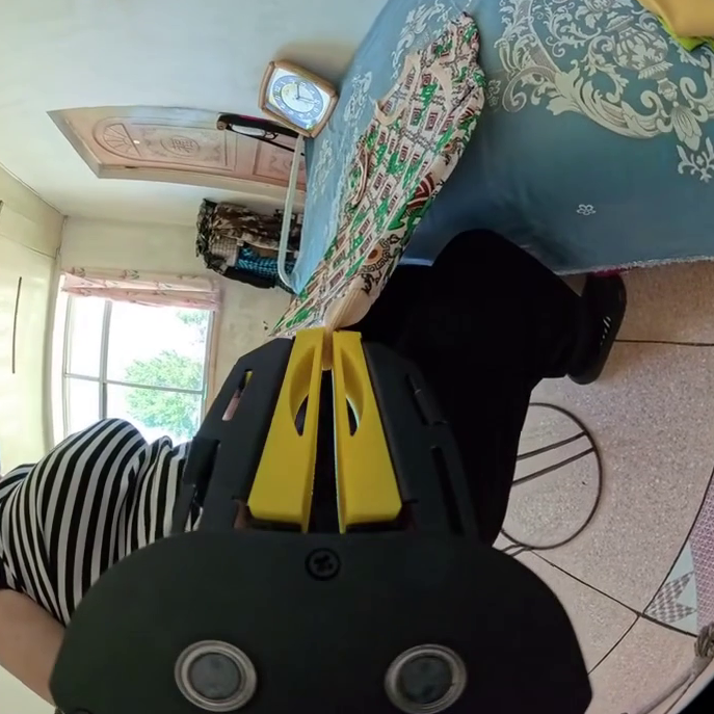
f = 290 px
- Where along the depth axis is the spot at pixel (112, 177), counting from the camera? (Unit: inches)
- 72 inches or so.
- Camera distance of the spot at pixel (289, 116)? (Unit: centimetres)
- The depth is 128 centimetres.
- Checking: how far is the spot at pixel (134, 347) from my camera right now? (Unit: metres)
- The depth is 3.26 metres.
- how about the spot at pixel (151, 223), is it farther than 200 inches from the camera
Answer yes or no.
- no
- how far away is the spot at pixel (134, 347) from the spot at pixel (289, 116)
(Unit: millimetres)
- My estimate is 3593 millimetres.
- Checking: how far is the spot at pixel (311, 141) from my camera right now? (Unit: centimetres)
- Its depth is about 143 centimetres.
